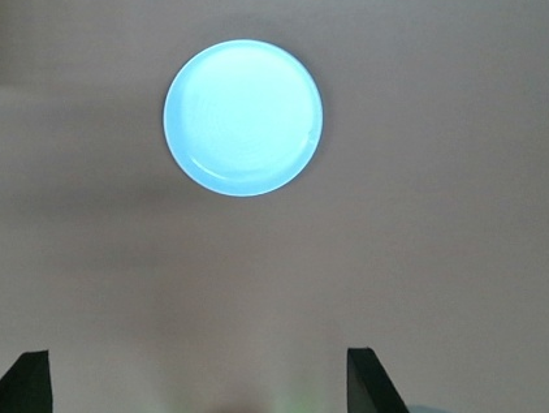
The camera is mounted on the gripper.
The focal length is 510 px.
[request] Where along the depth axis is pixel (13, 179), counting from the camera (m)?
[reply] 0.607
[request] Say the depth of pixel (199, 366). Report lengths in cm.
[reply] 71.6
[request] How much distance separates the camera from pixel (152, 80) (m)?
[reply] 0.579
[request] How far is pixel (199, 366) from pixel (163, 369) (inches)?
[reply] 2.0
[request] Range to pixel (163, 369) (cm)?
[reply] 71.4
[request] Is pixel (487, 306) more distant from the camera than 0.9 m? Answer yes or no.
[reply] no
